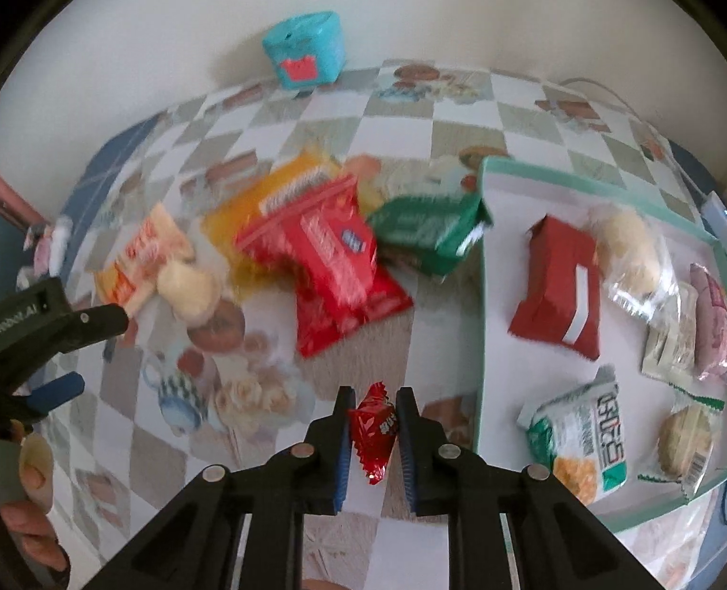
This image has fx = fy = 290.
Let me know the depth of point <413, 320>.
I'd estimate 0.165 m.
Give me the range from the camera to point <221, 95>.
Maybe 0.328 m.
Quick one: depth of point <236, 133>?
0.270 m or so.
